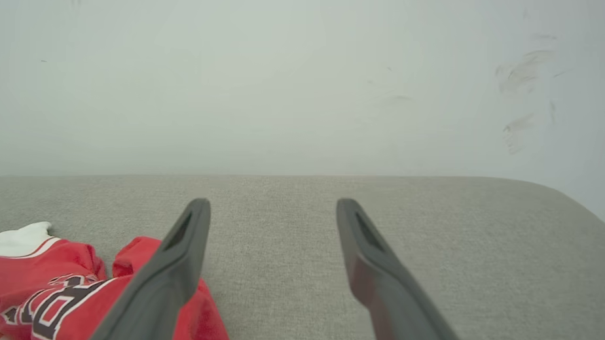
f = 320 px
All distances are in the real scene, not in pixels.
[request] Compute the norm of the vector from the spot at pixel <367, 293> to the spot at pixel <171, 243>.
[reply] 0.054 m
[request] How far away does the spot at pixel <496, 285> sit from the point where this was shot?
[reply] 0.288 m
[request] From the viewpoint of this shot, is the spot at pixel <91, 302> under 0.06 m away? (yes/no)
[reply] no
